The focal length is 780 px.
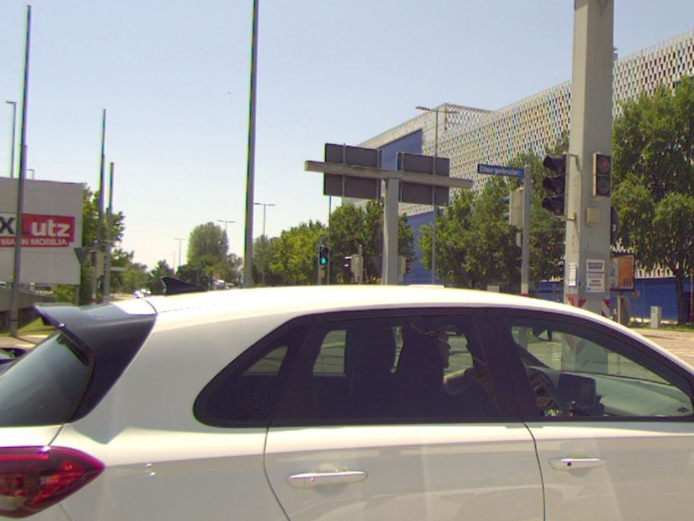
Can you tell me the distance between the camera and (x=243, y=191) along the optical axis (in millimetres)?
23227

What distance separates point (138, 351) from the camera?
2.39 meters

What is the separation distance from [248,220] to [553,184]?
1446 centimetres

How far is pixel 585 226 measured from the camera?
10128 mm

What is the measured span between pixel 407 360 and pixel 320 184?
2501cm

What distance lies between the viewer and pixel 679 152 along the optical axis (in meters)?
56.3

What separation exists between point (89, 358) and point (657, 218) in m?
57.6

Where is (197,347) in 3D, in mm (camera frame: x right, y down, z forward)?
(-457, 265, 2564)

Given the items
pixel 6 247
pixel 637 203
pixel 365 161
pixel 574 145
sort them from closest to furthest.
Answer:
1. pixel 574 145
2. pixel 365 161
3. pixel 6 247
4. pixel 637 203

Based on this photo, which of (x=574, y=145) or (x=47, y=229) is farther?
(x=47, y=229)

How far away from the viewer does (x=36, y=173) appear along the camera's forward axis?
35621 millimetres

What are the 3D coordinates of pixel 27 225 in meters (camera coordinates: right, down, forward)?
(-13.11, -1.38, 35.47)

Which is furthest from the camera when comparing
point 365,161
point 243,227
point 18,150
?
point 18,150

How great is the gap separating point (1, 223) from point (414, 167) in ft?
59.4

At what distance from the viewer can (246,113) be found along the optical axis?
2335 cm

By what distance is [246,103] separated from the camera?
23.4 m

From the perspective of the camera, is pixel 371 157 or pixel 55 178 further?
pixel 55 178

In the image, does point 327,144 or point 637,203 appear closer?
point 327,144

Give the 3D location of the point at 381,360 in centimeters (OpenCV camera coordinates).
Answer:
(12, 33, 269)

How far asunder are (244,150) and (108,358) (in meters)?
21.4

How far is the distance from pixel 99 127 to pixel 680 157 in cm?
3994

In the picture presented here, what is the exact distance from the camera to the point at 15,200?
30.2 metres

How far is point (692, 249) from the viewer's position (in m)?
55.8
